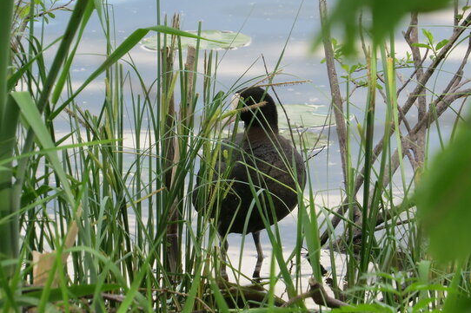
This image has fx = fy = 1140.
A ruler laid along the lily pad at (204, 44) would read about 0.9 ft.
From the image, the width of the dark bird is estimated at 0.6 ft.
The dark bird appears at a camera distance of 6.6 ft.
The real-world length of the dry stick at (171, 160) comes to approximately 1.2 ft.
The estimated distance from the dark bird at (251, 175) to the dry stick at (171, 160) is 1.4 ft.
